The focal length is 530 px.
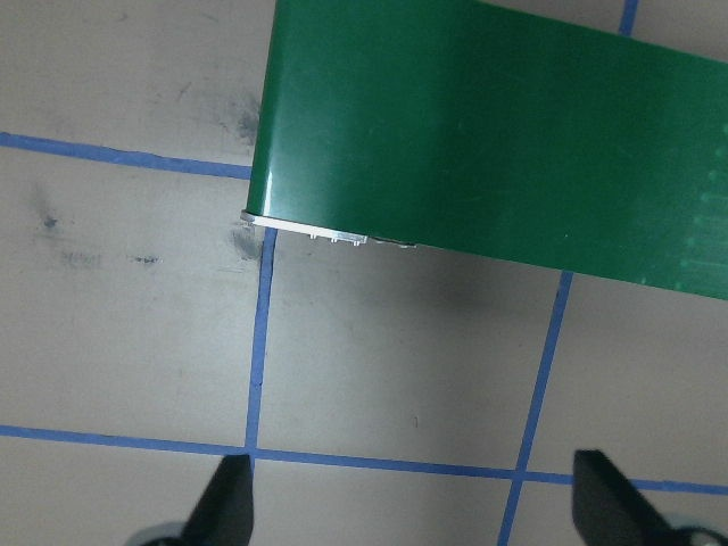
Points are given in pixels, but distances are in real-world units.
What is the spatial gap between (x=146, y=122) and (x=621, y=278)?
355mm

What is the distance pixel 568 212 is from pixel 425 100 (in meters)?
0.119

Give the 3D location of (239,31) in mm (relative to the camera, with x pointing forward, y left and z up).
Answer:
(375, 93, 170)

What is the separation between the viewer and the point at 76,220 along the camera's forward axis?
0.400 metres

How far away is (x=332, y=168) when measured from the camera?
332 mm

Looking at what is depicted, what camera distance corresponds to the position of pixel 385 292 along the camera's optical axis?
429 mm

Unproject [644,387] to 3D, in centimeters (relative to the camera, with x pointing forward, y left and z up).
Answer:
(46.4, -24.2, -10.4)

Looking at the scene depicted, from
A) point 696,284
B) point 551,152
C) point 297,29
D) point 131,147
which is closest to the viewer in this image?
point 297,29

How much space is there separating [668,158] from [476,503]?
1.097 feet

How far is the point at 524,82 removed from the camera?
1.078 feet

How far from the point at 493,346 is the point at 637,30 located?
10.52 inches

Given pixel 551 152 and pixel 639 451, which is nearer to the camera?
pixel 551 152

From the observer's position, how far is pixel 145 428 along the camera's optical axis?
17.55 inches

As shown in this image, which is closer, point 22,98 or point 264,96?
point 264,96

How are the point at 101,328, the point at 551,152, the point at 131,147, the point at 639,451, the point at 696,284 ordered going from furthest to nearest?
the point at 639,451, the point at 101,328, the point at 131,147, the point at 696,284, the point at 551,152

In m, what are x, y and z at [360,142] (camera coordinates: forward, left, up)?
(0.329, 0.007, 0.080)

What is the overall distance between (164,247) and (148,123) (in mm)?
93

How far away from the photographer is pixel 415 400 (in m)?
0.454

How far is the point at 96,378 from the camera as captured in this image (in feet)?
1.417

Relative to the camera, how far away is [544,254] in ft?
1.151

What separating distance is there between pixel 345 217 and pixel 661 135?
0.699ft

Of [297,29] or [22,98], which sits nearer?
[297,29]

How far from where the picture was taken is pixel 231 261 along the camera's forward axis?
41.5 cm
